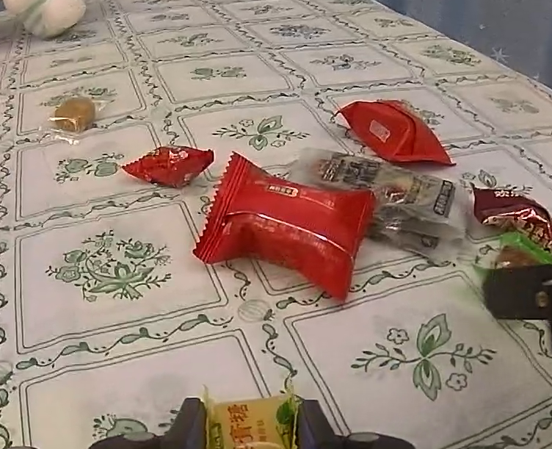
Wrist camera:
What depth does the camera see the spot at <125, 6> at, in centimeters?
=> 56.4
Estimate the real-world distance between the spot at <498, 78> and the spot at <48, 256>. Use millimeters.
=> 372
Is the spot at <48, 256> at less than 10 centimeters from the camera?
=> no
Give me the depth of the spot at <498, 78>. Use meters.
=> 0.423
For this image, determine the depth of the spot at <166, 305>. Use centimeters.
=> 21.0
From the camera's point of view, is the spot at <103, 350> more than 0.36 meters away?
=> no
